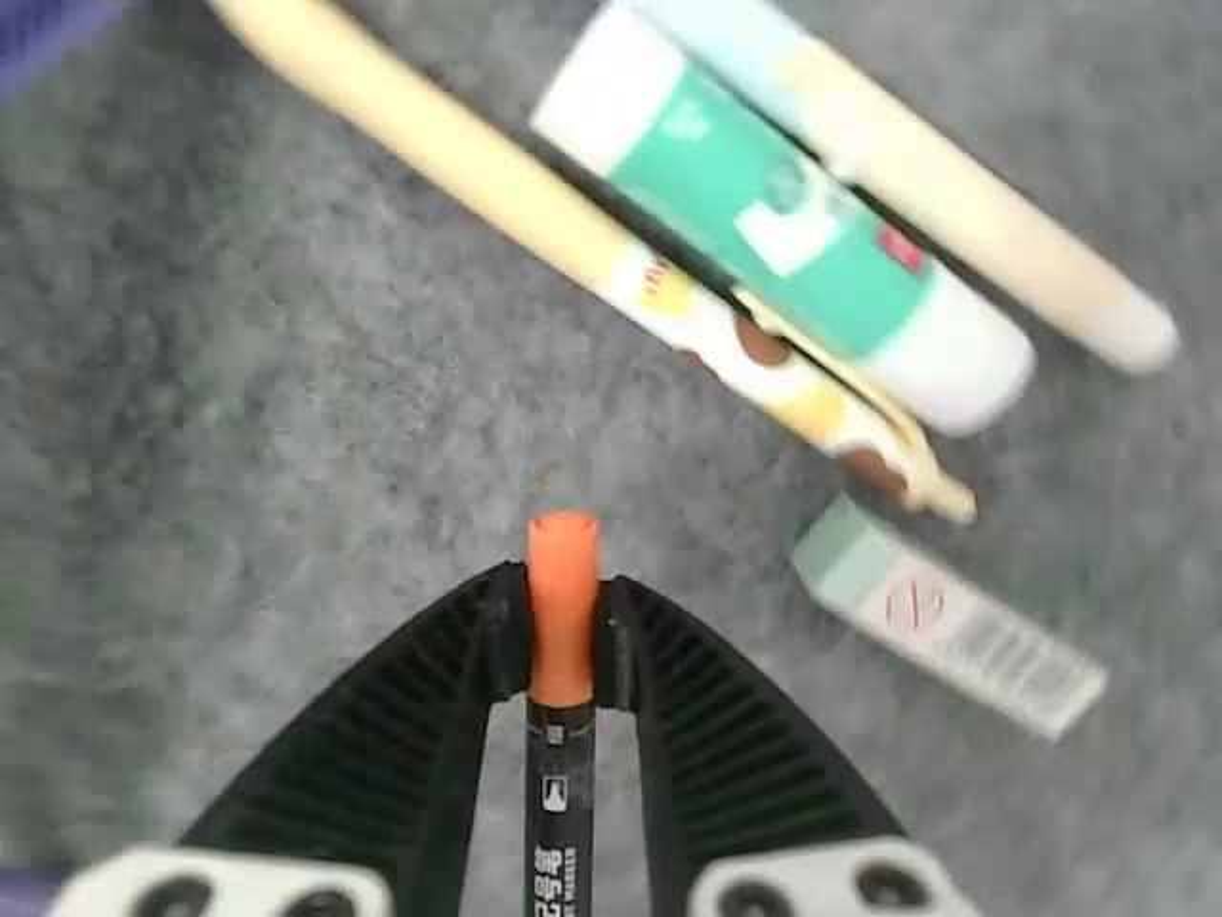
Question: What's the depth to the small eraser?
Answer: 15.2 cm.

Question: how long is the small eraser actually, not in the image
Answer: 6.1 cm.

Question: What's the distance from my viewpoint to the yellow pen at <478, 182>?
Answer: 12.6 cm.

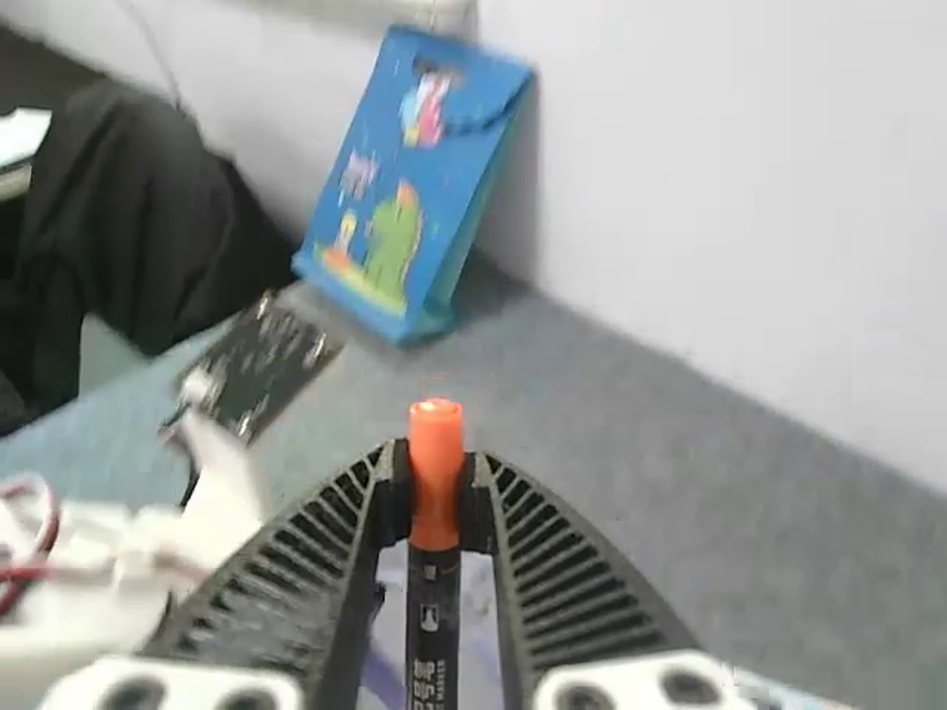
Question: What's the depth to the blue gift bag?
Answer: 63.9 cm.

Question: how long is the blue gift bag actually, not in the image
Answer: 28.0 cm.

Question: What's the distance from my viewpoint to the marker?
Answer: 12.0 cm.

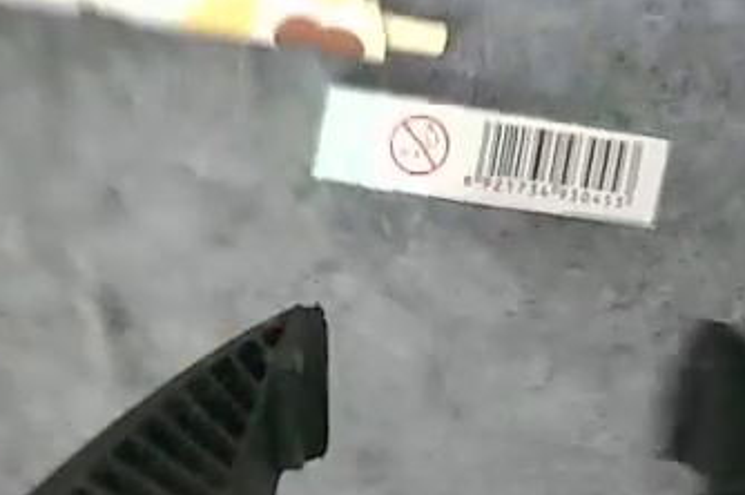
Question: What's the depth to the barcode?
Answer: 17.3 cm.

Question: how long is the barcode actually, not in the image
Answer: 2.8 cm.

